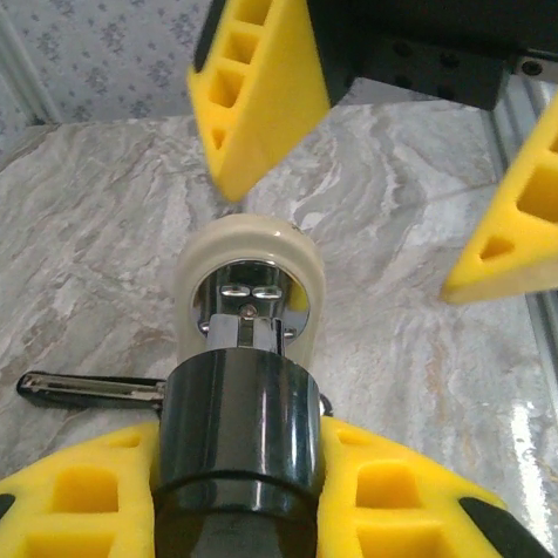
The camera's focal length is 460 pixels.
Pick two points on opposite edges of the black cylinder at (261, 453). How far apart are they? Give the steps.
Actual span ≈ 2.4 cm
Opposite edges: (160, 453), (320, 453)
Apparent span = 320 - 160 = 160 px
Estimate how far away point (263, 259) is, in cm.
10.2
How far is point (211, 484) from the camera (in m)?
0.064
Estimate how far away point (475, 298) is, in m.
0.106
